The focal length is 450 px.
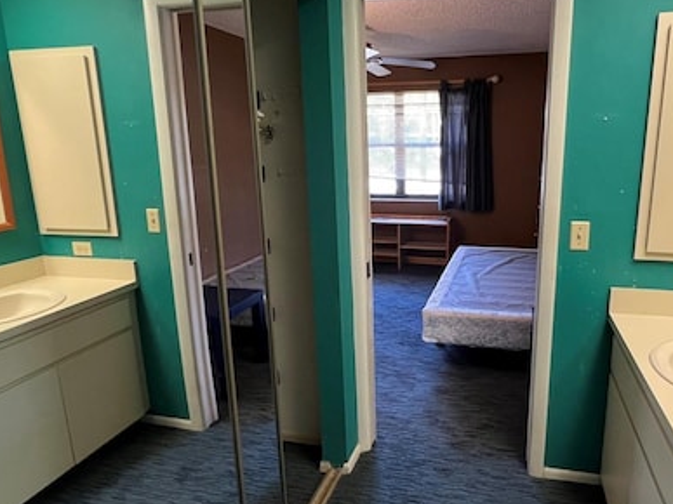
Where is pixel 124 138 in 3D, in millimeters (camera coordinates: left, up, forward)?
(475, 268, 1134)

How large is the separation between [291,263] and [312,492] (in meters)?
1.02

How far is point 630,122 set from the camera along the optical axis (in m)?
1.51

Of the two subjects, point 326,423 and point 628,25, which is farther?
point 326,423

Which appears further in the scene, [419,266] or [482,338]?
[419,266]

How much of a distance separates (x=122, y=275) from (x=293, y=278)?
97 centimetres

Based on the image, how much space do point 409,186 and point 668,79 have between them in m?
4.49

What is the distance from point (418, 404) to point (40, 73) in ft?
7.87

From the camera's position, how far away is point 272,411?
66.4 inches

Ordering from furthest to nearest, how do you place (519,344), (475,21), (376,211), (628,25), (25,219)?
1. (376,211)
2. (475,21)
3. (519,344)
4. (628,25)
5. (25,219)

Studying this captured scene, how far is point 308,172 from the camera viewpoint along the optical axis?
1878 millimetres

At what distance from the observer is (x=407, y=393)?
2833 millimetres

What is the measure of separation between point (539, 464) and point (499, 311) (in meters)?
1.08

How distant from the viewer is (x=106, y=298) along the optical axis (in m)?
1.25

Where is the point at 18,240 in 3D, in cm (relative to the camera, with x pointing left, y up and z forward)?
(63, 3, 104)

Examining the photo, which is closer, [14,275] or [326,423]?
[14,275]

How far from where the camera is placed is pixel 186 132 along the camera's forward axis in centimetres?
122

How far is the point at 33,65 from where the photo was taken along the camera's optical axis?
0.97 m

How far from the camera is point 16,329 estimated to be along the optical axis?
1.11 meters

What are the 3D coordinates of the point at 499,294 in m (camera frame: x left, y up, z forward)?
(-1.24, -0.32, 3.18)

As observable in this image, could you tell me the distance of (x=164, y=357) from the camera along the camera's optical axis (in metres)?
1.33

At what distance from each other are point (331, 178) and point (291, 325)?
757mm

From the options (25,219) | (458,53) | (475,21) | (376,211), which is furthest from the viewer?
(376,211)
